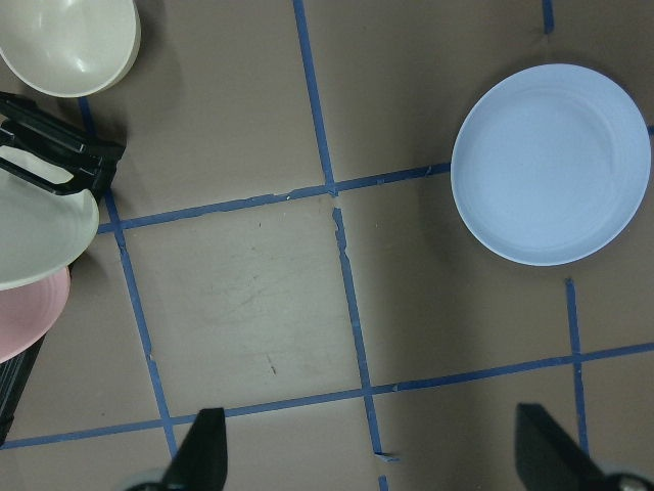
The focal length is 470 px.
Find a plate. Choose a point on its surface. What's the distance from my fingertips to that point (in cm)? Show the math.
Where the fingertips would meet: at (366, 417), depth ≈ 16.0 cm
Plate: at (553, 153), depth ≈ 49.1 cm
Ahead = object depth - fingertip depth = 49.1 - 16.0 = 33.1 cm
Right of the fingertips ≈ 21.9 cm
Down from the fingertips ≈ -15.3 cm
Straight-line distance = sqrt(ahead^2 + right^2 + down^2) = sqrt(33.1^2 + 21.9^2 + (-15.3)^2) = 42.5 cm
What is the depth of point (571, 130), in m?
0.485
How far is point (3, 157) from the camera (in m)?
0.468
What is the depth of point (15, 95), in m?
0.474
